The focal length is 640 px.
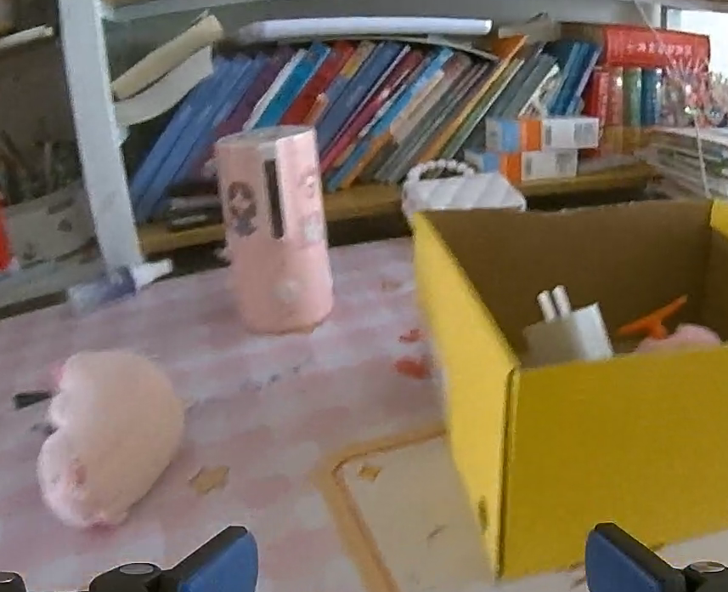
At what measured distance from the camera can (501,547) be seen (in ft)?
0.876

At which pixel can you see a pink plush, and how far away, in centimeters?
(112, 442), 32.6 centimeters

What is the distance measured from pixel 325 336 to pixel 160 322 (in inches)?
6.85

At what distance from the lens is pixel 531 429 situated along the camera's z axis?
239 millimetres

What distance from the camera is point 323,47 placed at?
734 mm

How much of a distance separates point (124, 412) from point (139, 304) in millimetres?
314

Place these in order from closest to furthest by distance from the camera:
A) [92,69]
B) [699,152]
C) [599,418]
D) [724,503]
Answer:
[599,418], [724,503], [92,69], [699,152]

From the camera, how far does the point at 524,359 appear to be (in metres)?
0.471

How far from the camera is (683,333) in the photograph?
13.56 inches

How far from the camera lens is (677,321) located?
1.555 ft

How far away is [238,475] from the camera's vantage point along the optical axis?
369 millimetres

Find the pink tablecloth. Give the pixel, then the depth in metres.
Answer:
(269, 408), 0.435 metres

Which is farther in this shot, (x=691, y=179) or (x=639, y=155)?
(x=639, y=155)

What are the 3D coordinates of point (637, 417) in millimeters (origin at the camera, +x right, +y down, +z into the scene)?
(113, 48, 242)

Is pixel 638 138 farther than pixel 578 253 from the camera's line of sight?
Yes

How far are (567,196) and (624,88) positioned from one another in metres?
0.220

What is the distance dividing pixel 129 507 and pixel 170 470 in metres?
0.039

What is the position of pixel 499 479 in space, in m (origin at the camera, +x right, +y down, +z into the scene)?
(0.056, 0.076, 0.252)

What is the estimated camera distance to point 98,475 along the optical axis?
1.031 ft

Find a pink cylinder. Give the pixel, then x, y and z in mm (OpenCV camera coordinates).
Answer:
(275,230), at (-70, -53, 501)
